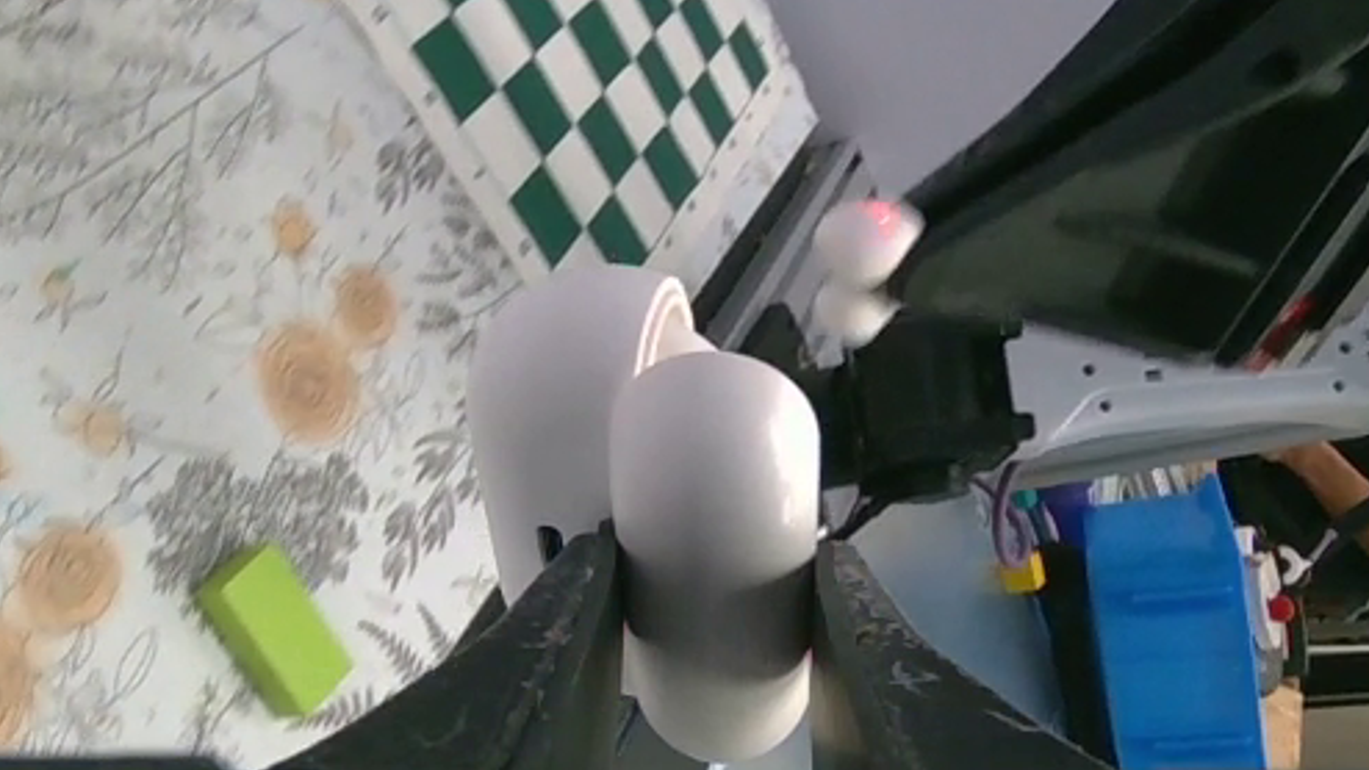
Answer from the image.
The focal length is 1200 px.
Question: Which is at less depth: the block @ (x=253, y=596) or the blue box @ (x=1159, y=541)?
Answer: the block

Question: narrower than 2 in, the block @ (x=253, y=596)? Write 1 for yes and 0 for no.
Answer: 1

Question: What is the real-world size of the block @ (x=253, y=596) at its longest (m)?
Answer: around 0.053 m

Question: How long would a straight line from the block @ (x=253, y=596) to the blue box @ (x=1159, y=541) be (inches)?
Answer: around 30.3 in

